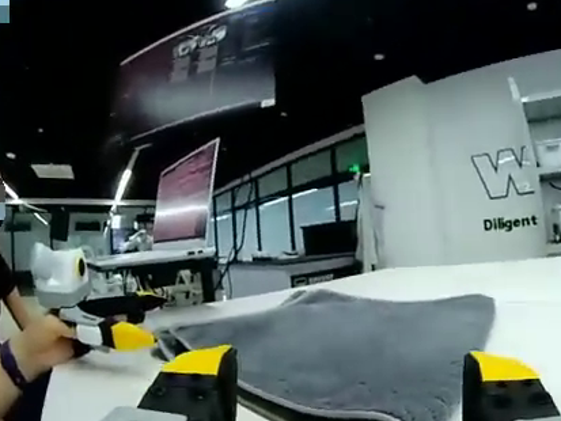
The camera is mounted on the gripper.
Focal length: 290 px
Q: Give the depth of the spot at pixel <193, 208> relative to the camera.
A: approximately 0.66 metres
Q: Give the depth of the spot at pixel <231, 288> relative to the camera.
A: approximately 3.08 metres
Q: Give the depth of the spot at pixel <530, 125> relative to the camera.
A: approximately 1.77 metres
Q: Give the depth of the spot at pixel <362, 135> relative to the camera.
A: approximately 3.93 metres
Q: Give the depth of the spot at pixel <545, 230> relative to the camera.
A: approximately 1.32 metres
